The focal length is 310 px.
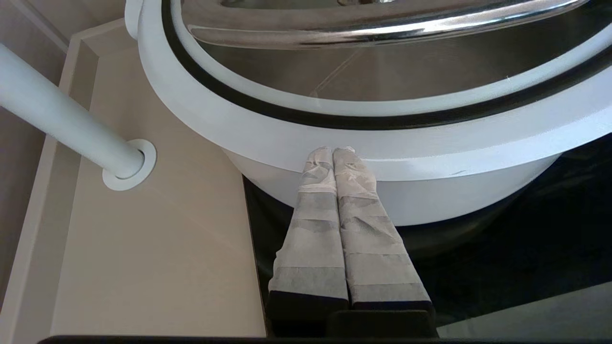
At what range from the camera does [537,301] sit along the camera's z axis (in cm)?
19.5

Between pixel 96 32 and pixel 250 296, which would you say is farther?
pixel 96 32

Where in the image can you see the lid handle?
(372,24)

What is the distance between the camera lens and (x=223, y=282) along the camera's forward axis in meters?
0.241

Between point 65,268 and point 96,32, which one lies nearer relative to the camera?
point 65,268

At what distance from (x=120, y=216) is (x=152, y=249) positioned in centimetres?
5.2

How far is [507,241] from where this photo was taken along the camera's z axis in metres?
0.214

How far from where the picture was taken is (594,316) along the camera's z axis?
0.187 metres

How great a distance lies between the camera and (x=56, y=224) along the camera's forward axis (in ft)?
0.914

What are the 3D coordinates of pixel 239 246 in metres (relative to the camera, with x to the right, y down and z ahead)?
(-0.054, 0.057, 0.252)

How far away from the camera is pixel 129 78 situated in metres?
0.376

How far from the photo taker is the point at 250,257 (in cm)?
24.6

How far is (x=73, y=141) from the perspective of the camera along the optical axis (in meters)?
0.251

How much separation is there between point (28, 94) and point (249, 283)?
201 mm

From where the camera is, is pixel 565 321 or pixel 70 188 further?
pixel 70 188

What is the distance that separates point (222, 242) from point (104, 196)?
138 mm

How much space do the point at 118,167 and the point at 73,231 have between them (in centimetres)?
7.1

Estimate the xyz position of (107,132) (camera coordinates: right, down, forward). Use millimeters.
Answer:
(-176, -39, 274)
